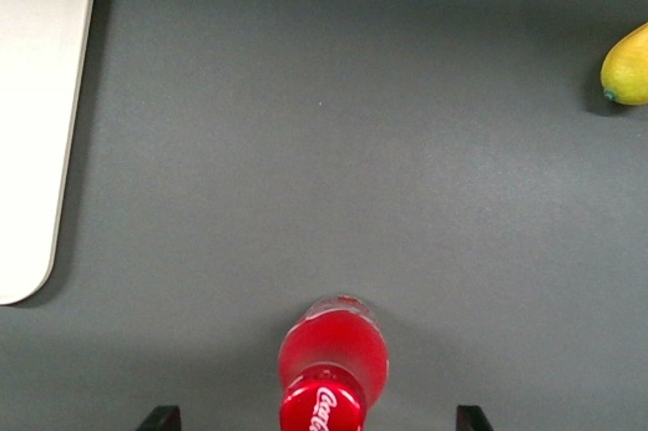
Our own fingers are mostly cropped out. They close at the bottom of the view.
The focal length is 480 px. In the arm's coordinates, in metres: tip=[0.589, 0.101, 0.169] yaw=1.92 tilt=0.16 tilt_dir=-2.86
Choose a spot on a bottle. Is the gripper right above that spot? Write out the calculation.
Bottle: pixel (327, 391)
Spot straight below the gripper: (313, 415)
Gap right in the picture ≈ 0.004 m
Gap up in the picture ≈ 0.009 m
Picture right, in the arm's axes = (cos(yaw), sin(yaw)) = (cos(1.92), sin(1.92)) = (-0.342, 0.940)
Picture up, in the arm's axes = (-sin(yaw), cos(yaw)) = (-0.940, -0.342)
Move = gap right × picture right + gap up × picture up = 0.004 × (-0.342, 0.940) + 0.009 × (-0.940, -0.342) = (-0.010, 0.001) m
New position = tip + move = (0.589, 0.101) + (-0.010, 0.001) = (0.579, 0.102) m
Length of the move = √((-0.010)² + 0.001²) = 0.010 m
Lined up (within 0.02 m)? 0.010 < 0.02, so yes
